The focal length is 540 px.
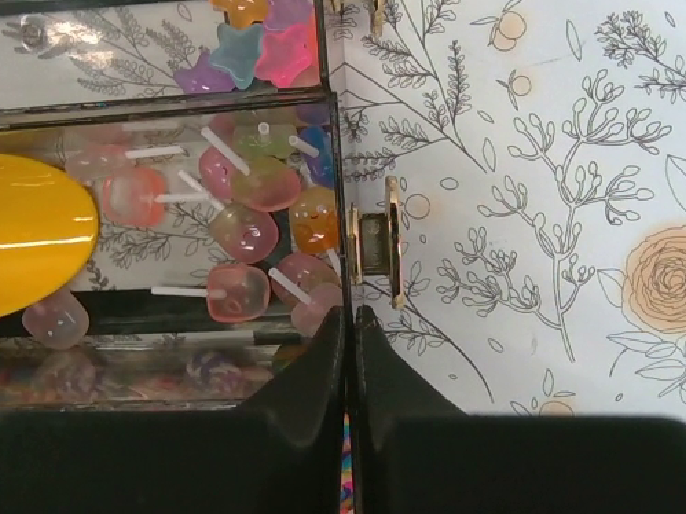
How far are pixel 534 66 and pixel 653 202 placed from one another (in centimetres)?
6.4

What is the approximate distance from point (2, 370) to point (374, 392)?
6.78 inches

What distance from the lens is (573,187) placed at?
0.19 m

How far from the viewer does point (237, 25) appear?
186 mm

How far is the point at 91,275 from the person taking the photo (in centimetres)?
20.6

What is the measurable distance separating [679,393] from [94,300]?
0.728 feet

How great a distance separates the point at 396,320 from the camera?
0.656 feet

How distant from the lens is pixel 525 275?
0.635 ft

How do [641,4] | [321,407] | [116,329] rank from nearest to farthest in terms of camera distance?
[321,407] → [641,4] → [116,329]

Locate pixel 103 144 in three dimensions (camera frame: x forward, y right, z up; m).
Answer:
(0.195, -0.086, 0.040)

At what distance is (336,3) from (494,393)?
0.14 m

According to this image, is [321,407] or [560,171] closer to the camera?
[321,407]

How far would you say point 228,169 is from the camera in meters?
0.19

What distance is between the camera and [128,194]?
0.20 meters

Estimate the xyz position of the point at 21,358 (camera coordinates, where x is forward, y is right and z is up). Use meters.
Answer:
(0.206, -0.122, -0.038)

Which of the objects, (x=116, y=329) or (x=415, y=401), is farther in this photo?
(x=116, y=329)

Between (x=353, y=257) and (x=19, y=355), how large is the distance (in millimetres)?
144

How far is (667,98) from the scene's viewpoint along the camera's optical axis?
0.18 meters

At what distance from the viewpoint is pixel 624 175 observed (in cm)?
18.5

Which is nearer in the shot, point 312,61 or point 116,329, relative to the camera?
point 312,61

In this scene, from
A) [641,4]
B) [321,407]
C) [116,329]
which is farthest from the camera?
[116,329]

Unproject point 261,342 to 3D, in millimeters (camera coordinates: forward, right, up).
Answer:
(203, -30, -32)

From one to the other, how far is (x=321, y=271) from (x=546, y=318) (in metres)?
0.08
